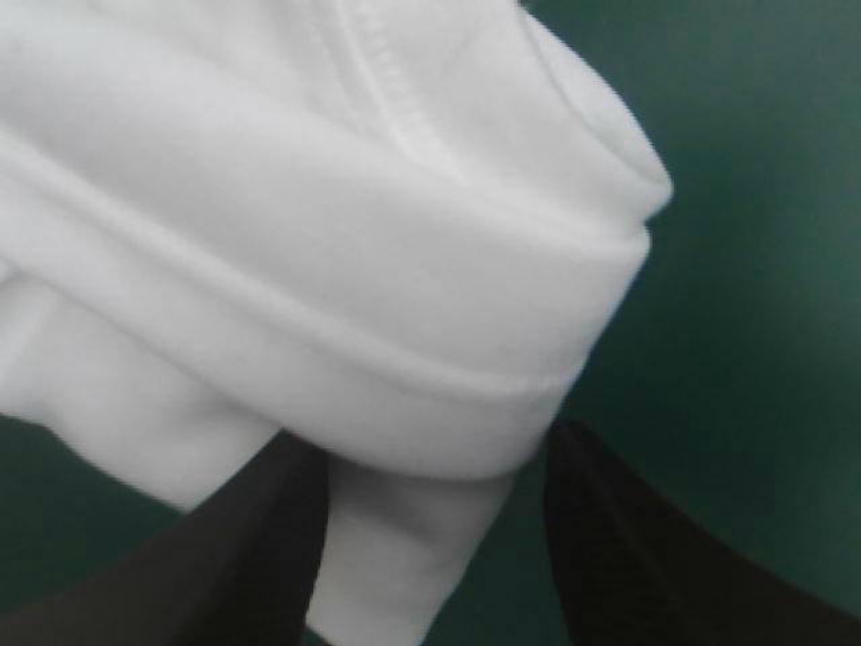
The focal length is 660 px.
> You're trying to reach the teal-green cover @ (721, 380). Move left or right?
From what I can see, right.
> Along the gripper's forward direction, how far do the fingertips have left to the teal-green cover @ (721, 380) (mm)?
7 mm.
